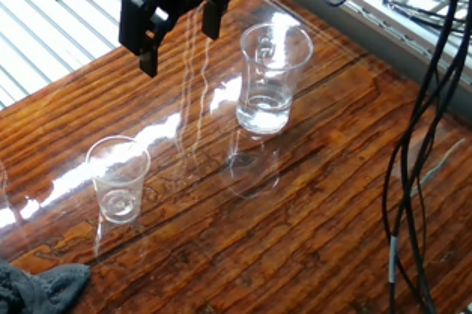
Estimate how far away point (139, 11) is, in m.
0.636
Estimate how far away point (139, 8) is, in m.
0.633
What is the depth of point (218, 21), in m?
0.737
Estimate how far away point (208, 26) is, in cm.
75.4
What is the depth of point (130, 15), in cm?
65.2
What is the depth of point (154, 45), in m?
0.683
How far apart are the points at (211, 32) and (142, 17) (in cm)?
13.4
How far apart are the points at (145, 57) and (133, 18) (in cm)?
5.6
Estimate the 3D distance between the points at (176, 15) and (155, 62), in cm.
5.6
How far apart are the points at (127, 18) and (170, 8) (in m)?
0.044
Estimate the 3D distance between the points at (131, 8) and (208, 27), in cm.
13.8
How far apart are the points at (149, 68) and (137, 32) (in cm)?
6.4
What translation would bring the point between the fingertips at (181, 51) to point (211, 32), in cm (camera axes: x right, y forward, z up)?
3.3, 1.3, 2.4
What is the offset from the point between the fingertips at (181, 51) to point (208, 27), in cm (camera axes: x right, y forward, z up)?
3.0, 1.3, 2.9
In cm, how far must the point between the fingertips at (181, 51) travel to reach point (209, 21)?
4.6
